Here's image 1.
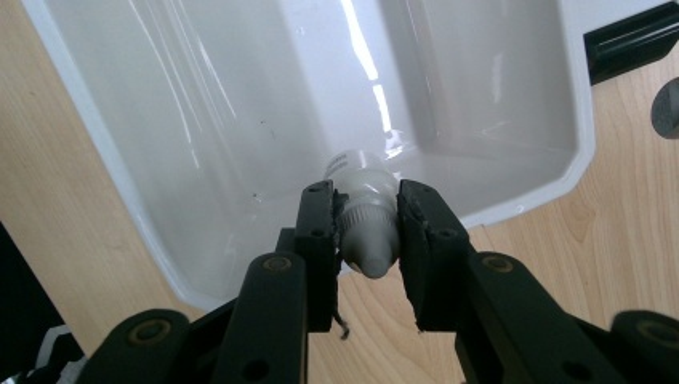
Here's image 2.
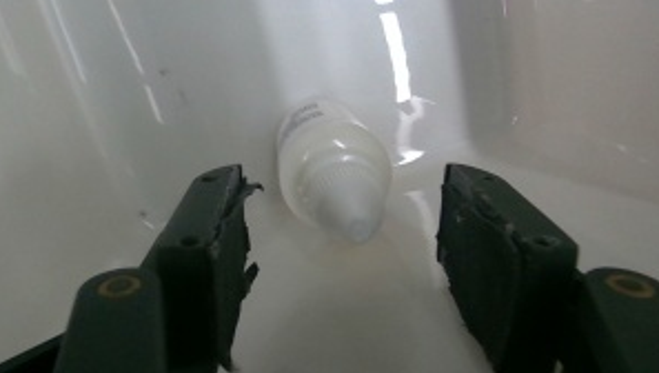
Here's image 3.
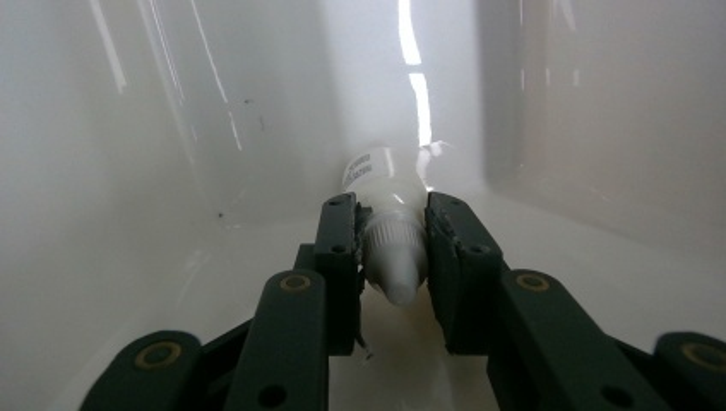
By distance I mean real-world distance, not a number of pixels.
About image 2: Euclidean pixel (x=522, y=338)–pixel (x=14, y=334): 20 cm
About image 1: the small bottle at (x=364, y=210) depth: 10 cm
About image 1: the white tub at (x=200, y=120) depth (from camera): 24 cm
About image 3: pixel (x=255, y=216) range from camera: 17 cm
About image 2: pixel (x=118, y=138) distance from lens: 17 cm
